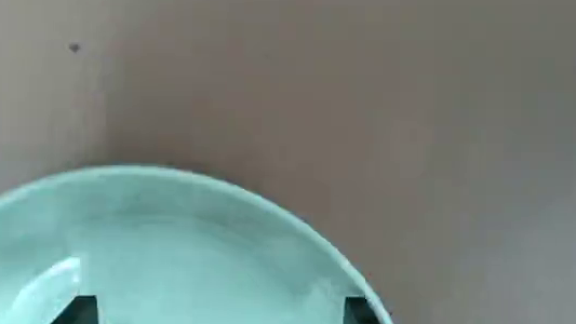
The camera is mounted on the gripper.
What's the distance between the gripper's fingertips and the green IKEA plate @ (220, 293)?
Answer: Approx. 1.1cm
